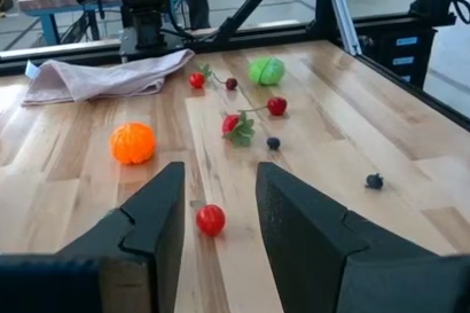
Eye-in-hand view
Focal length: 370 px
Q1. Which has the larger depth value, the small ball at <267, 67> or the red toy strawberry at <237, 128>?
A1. The small ball.

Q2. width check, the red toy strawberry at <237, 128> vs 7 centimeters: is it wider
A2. No.

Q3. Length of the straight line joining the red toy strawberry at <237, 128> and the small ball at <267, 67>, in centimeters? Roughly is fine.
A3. Approx. 18 centimeters.

